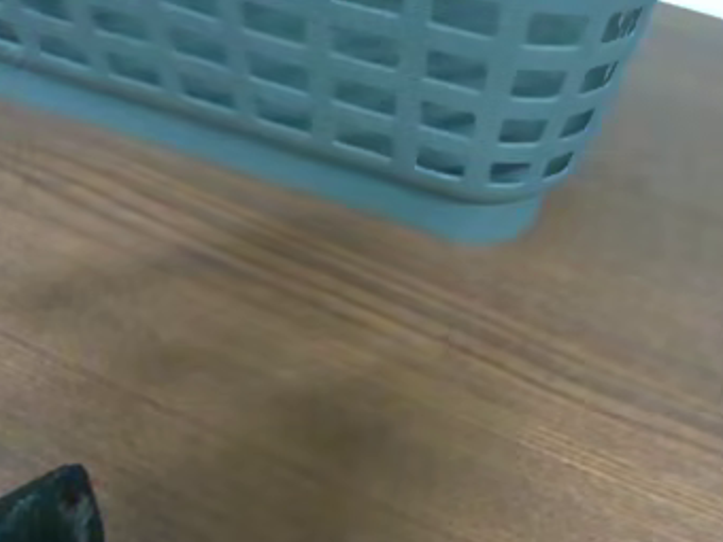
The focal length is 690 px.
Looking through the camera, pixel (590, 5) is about 223 millimetres away.
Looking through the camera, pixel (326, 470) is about 250 millimetres away.
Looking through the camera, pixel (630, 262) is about 330 millimetres away.
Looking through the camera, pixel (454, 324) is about 298 millimetres away.
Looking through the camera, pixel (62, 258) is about 314 millimetres away.
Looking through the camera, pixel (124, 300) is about 299 millimetres away.
